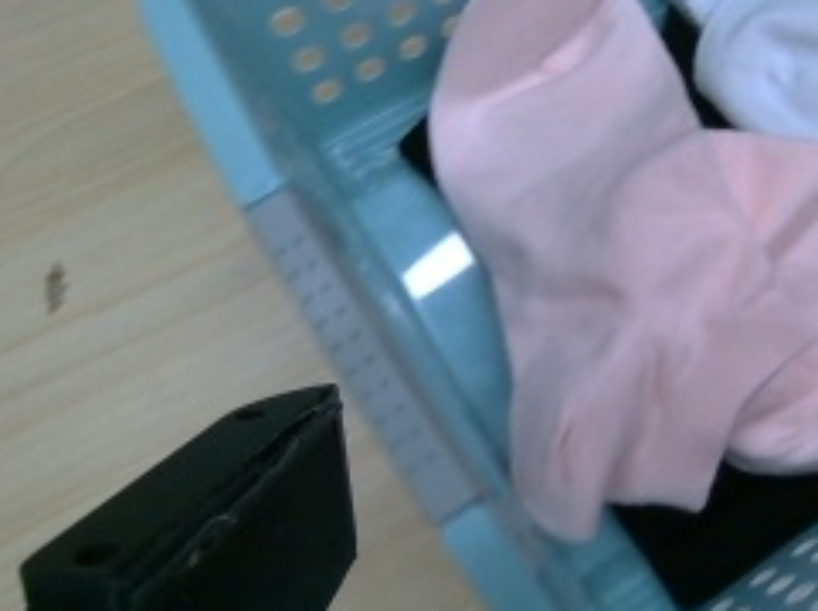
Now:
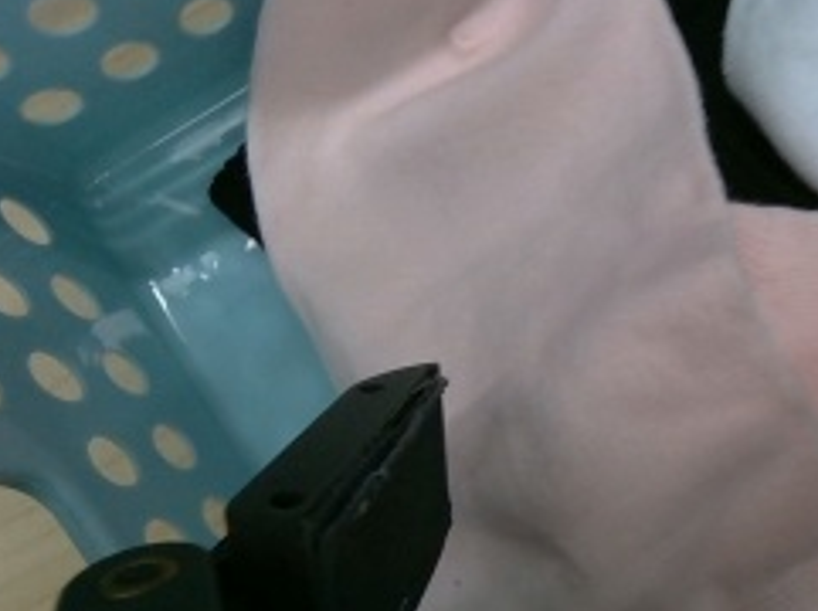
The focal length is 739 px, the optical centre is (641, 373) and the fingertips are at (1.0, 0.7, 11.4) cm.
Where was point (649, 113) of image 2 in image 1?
[654, 93]
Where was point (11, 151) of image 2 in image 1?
[301, 116]
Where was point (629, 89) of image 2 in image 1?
[642, 83]
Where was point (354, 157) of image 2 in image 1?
[487, 122]
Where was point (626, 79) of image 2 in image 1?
[640, 78]
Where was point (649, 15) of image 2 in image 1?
[652, 47]
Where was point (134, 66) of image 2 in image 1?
[370, 73]
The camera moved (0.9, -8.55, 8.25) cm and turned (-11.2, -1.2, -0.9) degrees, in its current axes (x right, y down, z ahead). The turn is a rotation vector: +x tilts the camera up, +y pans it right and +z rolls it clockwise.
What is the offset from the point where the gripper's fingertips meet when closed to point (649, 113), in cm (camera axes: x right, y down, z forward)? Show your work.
In image 1: (654, 93)
Lens distortion: small
Corrected for the turn = (654, 93) rotated by (11.2, 1.2, 0.9) degrees = (678, -88)
Parallax in y = -88 − 113 = -201 px
Pixels from centre = -88 − 373 = -461 px
Depth = (focal length × move down − pixels from centre × move ahead) ÷ parallax = (739 × (-8.55) − (-461) × 8.25) ÷ (-201) = (-6318.45 − (-3803.25)) ÷ (-201) = -2515.2 ÷ (-201) = 12.5 cm
Right of the camera = (x − centre x) × depth ÷ focal length = (649 − 641) × 12.5 ÷ 739 = 0.1 cm
Down from the camera = (y − centre y) × depth ÷ focal length = (113 − 373) × 12.5 ÷ 739 = -4.4 cm
Offset = (right, down, depth) − fingertips = (0.1, -4.4, 12.5) − (1.0, 0.7, 11.4) = (-0.9, -5.1, 1.1) cm
Between the fingers? no
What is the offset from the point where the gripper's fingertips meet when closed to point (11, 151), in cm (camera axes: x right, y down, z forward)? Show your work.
In image 1: (301, 116)
Lens distortion: small
Corrected for the turn = (301, 116) rotated by (11.2, 1.2, 0.9) degrees = (294, -62)
Parallax in x = 294 − 11 = 283 px
Pixels from centre = 294 − 641 = -347 px
Depth = (focal length × move right − pixels from centre × move ahead) ÷ parallax = (739 × 0.9 − (-347) × 8.25) ÷ 283 = (665.1 − (-2862.75)) ÷ 283 = 3527.85 ÷ 283 = 12.5 cm
Right of the camera ≈ -10.8 cm
Down from the camera ≈ -3.8 cm
Offset = (right, down, depth) − fingertips = (-10.8, -3.8, 12.5) − (1.0, 0.7, 11.4) = (-11.8, -4.5, 1.1) cm
Between the fingers? no
